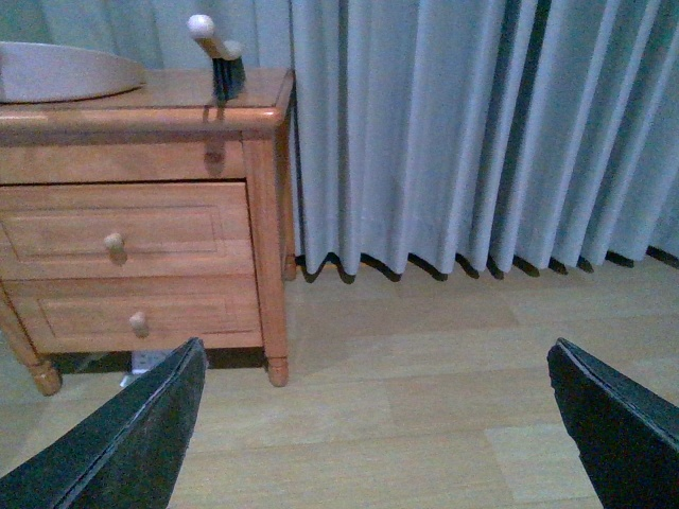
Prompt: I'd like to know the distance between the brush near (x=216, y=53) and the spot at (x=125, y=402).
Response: 606 millimetres

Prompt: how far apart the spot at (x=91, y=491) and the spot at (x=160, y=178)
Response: 576 millimetres

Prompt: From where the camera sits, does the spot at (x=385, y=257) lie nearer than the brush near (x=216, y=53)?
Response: No

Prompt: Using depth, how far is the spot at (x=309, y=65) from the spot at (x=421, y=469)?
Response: 750 millimetres

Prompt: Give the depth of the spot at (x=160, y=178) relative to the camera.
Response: 579 millimetres

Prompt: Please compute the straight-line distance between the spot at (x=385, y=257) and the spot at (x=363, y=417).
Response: 418 millimetres

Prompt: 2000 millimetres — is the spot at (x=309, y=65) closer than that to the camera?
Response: Yes

